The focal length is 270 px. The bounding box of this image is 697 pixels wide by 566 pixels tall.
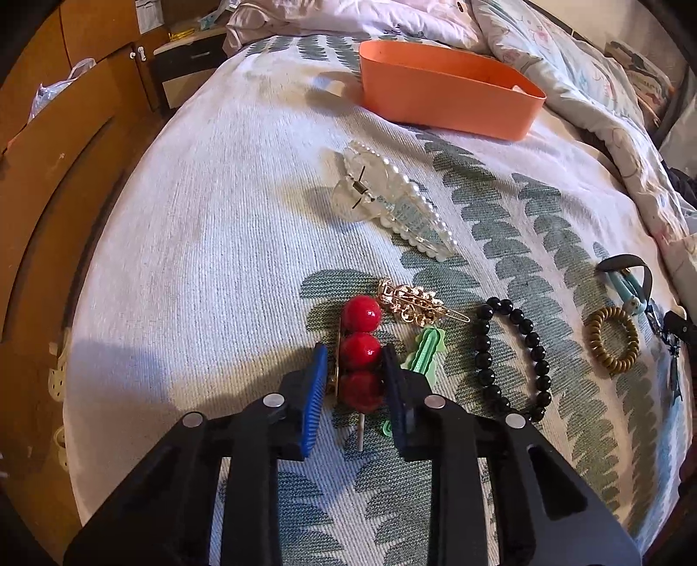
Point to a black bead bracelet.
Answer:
(514, 357)

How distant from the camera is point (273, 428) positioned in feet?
0.222

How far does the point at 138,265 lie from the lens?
0.441ft

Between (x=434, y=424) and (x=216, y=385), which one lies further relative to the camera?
(x=216, y=385)

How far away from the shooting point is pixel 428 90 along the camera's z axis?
18.7 cm

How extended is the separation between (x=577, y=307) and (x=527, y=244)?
64mm

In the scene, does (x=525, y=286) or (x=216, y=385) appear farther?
(x=525, y=286)

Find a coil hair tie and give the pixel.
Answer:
(610, 340)

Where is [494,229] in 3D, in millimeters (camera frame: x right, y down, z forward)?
(108, -41, 178)

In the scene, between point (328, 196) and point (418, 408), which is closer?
point (418, 408)

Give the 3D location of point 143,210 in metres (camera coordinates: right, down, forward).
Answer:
(-0.162, -0.058, 0.160)

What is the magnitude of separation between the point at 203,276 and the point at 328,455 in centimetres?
10.9

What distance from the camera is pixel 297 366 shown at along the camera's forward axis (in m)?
0.118

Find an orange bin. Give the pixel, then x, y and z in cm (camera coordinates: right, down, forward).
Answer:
(449, 96), at (9.0, -17.0, 18.8)

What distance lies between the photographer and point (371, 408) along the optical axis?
0.353 feet

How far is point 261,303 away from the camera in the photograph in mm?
129

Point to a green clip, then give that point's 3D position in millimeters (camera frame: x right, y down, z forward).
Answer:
(425,353), at (37, 34, 125)

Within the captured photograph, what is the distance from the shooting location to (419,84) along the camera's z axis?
18.2 cm

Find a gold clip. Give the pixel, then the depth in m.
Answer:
(410, 303), 0.139 m

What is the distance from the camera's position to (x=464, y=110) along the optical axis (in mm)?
200

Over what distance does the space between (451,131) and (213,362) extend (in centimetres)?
28.2

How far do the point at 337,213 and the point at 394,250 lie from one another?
0.135ft
